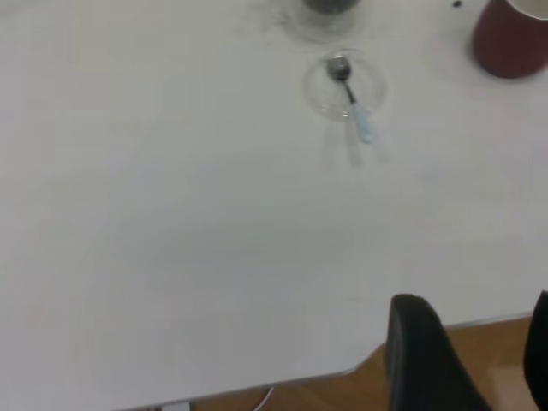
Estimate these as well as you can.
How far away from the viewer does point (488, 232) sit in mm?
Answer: roughly 493 millimetres
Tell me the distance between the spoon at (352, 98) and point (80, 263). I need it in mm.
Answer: roughly 317 millimetres
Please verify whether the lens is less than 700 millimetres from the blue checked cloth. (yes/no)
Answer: can't see any blue checked cloth
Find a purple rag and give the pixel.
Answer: not in this picture
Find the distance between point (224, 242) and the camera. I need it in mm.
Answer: roughly 493 millimetres
